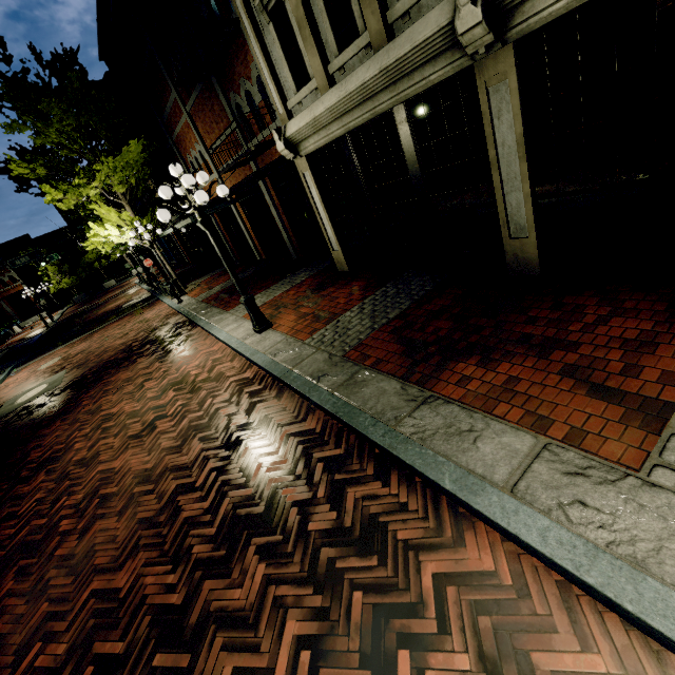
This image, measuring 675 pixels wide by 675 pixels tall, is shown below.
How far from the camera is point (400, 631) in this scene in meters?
2.25

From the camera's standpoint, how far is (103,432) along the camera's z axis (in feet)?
22.0

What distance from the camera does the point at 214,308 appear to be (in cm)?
1154

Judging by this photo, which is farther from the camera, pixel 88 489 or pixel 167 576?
pixel 88 489

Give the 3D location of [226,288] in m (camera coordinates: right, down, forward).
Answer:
(-4.57, -2.02, 13.87)

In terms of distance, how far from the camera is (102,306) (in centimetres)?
2792

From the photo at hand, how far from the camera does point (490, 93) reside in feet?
14.5

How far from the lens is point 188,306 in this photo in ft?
44.5

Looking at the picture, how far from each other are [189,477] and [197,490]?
382 mm

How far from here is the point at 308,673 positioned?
2.25 metres

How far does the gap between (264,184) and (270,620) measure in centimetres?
1264

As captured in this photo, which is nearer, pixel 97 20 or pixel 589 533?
pixel 589 533

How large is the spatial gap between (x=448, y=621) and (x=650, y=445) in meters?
1.96

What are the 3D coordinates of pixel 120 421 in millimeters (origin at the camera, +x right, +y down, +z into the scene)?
(-4410, 1706, 6867)

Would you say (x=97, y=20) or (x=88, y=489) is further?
(x=97, y=20)

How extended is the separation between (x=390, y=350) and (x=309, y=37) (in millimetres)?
5770

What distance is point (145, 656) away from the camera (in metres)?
2.74

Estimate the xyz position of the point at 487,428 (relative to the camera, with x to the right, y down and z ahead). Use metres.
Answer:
(1.42, 0.86, 3.18)

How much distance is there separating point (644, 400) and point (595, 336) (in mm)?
1018

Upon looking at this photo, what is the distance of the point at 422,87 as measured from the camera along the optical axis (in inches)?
194

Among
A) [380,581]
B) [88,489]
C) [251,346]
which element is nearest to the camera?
[380,581]

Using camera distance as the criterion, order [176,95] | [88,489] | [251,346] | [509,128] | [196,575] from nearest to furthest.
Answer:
[196,575] → [509,128] → [88,489] → [251,346] → [176,95]

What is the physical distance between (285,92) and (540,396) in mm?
8045
